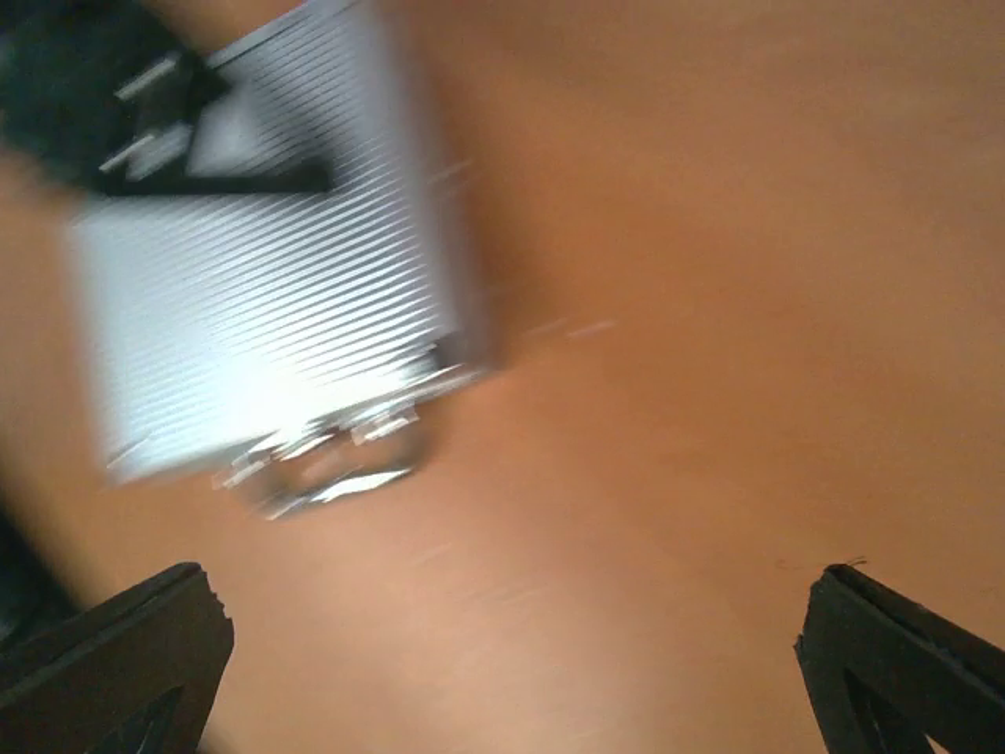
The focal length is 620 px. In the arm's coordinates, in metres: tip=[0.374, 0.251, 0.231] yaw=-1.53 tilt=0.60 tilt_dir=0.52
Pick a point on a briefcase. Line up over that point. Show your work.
Briefcase: pixel (267, 330)
Spot straight below the gripper: (648, 478)
Error right in the picture: about -0.178 m
Error up in the picture: about 0.071 m
Picture right, in the arm's axes = (cos(yaw), sin(yaw)) = (cos(-1.53), sin(-1.53)) = (0.041, -0.999)
Picture up, in the arm's axes = (-sin(yaw), cos(yaw)) = (0.999, 0.041)
Move = error right * picture right + error up * picture up = -0.178 * (0.041, -0.999) + 0.071 * (0.999, 0.041) = (0.064, 0.181) m
New position = tip + move = (0.374, 0.251) + (0.064, 0.181) = (0.438, 0.432) m
Length of the move = sqrt(0.064^2 + 0.181^2) = 0.192 m
Already lined up (within 0.02 m)? 0.192 >= 0.02, so no
